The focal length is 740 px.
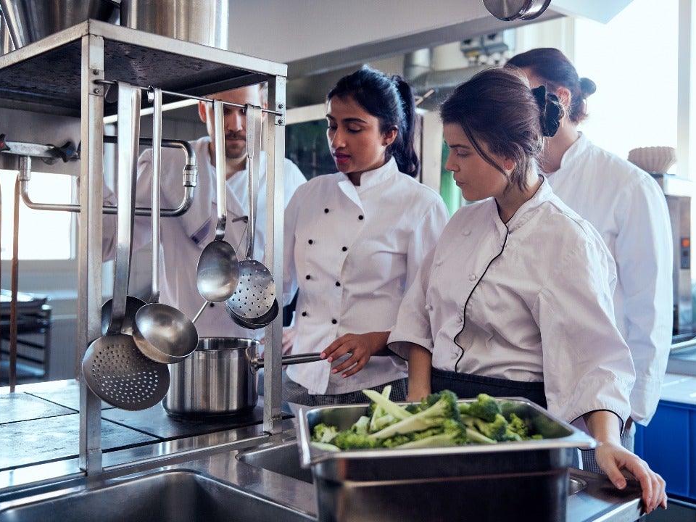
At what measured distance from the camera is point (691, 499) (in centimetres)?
230

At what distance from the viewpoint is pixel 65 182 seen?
5.90m

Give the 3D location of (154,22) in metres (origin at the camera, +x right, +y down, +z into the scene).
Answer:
(-0.35, -0.43, 1.35)

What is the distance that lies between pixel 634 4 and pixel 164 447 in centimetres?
372

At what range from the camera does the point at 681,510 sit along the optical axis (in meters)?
2.46

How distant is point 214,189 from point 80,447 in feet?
3.87

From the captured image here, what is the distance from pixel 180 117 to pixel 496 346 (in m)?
4.34

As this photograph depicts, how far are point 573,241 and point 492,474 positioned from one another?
2.31ft

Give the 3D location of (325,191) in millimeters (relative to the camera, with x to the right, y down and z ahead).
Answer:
(-65, -199, 2132)

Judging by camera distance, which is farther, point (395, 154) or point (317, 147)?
point (317, 147)

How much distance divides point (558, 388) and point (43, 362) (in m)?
4.49

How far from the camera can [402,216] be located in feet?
6.52

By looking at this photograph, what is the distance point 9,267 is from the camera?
5710mm

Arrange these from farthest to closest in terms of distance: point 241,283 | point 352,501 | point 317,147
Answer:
point 317,147 > point 241,283 > point 352,501

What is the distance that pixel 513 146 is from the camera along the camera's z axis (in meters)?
1.42

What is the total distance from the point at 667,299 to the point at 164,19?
1.31 metres

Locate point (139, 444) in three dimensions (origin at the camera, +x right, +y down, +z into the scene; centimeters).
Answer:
(-36, 32, 130)

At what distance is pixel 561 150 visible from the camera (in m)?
2.11

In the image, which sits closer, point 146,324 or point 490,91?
point 146,324

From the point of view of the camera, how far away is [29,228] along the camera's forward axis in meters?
5.78

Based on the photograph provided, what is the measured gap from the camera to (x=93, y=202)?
113 centimetres

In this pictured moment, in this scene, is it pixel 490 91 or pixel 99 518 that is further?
pixel 490 91

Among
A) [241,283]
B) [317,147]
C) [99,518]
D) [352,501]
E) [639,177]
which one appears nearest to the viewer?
[352,501]
